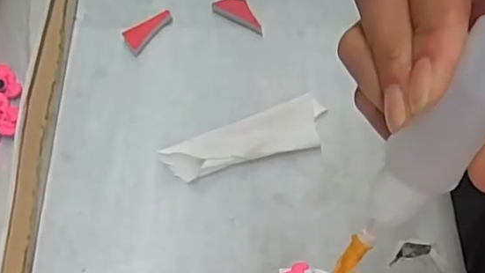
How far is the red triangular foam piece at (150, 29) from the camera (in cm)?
35.3
